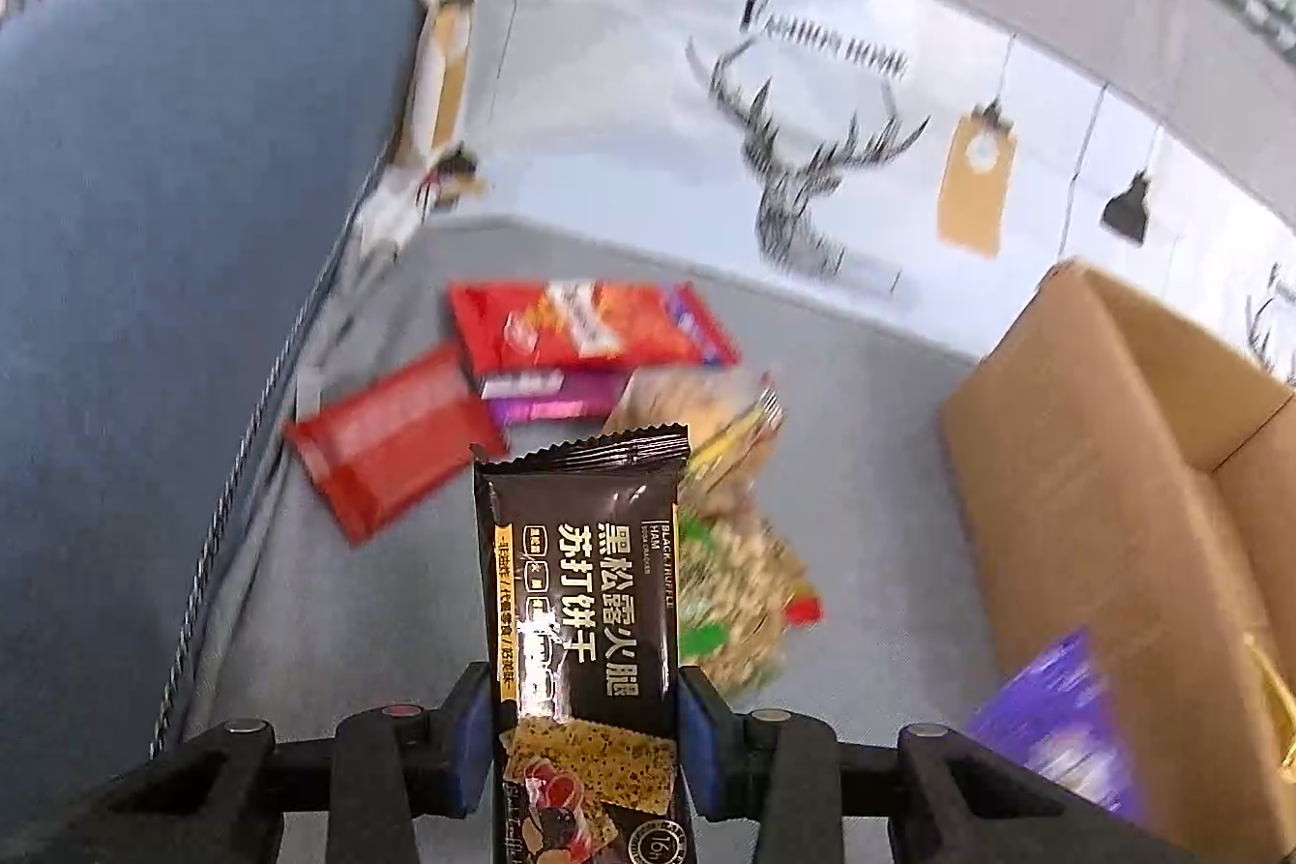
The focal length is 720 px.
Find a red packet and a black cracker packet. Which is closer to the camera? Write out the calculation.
Red packet: pixel (380, 449), depth ≈ 27.4 cm
Black cracker packet: pixel (579, 522), depth ≈ 15.0 cm
Comparison: 15.0 < 27.4
Answer: black cracker packet
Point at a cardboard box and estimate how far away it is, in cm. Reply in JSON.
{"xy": [1154, 496], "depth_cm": 21.4}
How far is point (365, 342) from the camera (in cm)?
32.3
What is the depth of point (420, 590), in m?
0.261
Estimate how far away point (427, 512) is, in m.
0.280
